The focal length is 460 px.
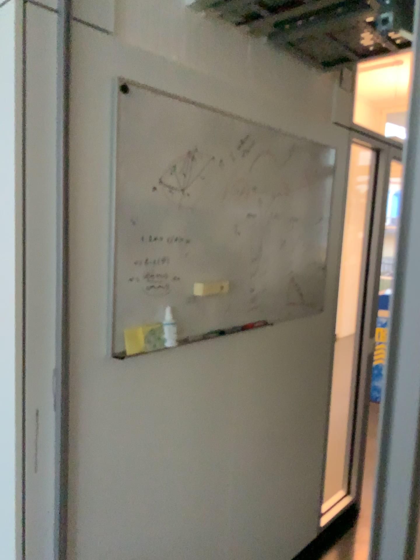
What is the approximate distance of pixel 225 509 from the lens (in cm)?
180

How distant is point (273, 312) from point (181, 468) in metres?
0.68

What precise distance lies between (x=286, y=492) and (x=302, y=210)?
4.29 ft

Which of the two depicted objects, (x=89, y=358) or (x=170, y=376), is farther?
(x=170, y=376)

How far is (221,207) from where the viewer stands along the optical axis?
1.55 m

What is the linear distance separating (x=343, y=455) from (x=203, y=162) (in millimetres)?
2071

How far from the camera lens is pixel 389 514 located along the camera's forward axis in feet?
1.65

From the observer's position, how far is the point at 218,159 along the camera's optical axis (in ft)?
4.99

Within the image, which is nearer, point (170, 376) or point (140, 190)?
point (140, 190)

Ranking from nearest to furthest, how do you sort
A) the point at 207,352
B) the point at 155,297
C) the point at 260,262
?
1. the point at 155,297
2. the point at 207,352
3. the point at 260,262

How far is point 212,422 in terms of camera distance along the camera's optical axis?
168 cm

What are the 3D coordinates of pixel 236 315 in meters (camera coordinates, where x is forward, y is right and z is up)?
(1.68, 0.10, -0.15)

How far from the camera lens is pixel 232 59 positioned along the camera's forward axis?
156cm

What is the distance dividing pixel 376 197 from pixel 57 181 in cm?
197

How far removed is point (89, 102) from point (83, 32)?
0.54 ft

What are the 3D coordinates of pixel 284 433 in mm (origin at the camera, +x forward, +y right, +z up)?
(2070, 340, -720)

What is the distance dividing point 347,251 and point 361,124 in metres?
1.11

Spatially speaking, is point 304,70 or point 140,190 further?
point 304,70

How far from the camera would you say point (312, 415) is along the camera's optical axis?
2.28 metres

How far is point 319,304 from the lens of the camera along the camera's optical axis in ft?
7.05

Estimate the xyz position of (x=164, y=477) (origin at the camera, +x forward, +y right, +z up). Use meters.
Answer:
(1.52, -0.15, -0.67)

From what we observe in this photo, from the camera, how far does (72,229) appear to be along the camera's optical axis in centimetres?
116

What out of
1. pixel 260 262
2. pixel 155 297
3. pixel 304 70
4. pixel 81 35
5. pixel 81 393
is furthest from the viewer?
pixel 304 70
